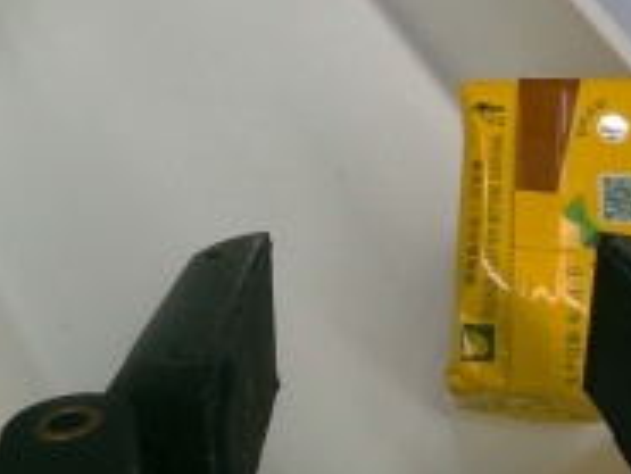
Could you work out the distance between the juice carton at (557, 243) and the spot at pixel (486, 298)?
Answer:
roughly 16 millimetres
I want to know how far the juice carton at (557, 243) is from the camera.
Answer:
Its depth is about 132 millimetres.
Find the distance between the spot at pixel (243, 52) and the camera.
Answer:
About 277 millimetres.
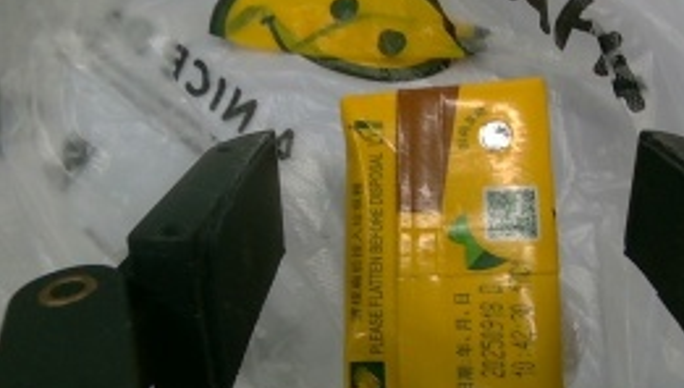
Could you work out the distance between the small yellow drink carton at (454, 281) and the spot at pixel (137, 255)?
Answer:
roughly 54 millimetres
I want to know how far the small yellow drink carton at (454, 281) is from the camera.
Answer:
Its depth is about 103 millimetres.
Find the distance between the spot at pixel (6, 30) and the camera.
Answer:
About 251 millimetres.
